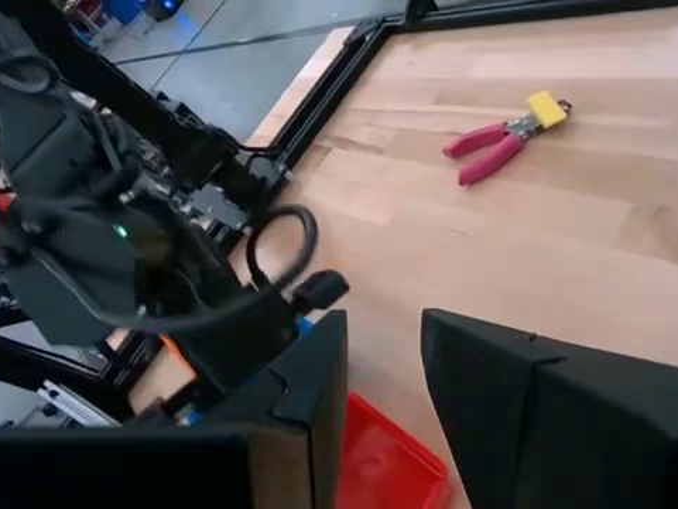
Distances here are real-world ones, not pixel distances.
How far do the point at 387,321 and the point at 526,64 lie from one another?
0.355 m

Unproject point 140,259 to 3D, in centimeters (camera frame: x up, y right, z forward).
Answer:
(-0.3, -10.7, 25.0)

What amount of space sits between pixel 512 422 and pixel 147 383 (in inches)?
26.28

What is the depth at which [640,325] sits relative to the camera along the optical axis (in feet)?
1.088

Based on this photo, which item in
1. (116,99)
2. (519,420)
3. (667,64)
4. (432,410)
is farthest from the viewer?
(116,99)

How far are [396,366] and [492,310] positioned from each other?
0.337 feet

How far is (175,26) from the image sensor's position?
495.7 cm

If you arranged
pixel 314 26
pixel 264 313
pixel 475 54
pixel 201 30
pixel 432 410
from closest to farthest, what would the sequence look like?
1. pixel 264 313
2. pixel 432 410
3. pixel 475 54
4. pixel 314 26
5. pixel 201 30

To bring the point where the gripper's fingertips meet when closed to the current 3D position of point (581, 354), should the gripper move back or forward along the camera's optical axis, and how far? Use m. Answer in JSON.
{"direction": "back", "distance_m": 0.042}

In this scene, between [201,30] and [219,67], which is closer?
[219,67]

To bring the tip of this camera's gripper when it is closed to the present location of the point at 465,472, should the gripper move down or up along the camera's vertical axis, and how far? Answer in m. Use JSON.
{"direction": "down", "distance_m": 0.021}

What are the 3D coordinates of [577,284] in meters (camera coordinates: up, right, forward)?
(-0.025, 0.196, 0.374)

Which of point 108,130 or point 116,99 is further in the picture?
point 116,99

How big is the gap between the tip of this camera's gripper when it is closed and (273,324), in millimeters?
219

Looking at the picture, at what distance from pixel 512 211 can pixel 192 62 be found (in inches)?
174.90

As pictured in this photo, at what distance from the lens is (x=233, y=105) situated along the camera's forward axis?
3170 millimetres

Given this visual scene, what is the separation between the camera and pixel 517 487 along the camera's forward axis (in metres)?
0.063

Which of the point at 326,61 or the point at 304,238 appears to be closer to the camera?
the point at 304,238

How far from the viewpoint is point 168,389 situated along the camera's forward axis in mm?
610

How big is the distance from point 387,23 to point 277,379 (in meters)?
0.799

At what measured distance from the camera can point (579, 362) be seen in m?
0.063

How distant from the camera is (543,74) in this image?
52.3 centimetres

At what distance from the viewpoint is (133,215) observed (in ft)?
0.853

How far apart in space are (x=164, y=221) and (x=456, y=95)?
1.446 ft

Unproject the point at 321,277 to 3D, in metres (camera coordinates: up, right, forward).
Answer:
(-0.017, -0.013, 0.343)

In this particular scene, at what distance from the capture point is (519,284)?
1.324 feet

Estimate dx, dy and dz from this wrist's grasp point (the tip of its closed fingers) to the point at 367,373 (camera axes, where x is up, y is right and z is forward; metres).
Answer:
(-0.097, 0.016, 0.336)
